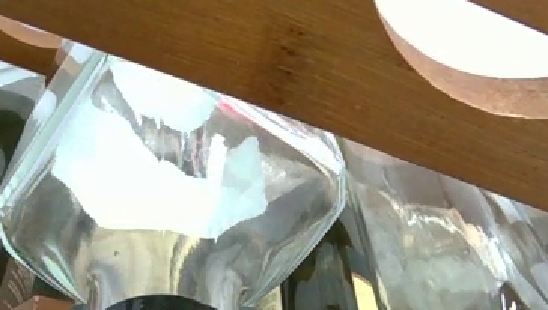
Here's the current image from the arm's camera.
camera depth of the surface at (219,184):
13 cm
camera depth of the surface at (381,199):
29 cm
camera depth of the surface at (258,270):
13 cm
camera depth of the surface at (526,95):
13 cm
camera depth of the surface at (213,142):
13 cm
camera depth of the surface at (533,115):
13 cm
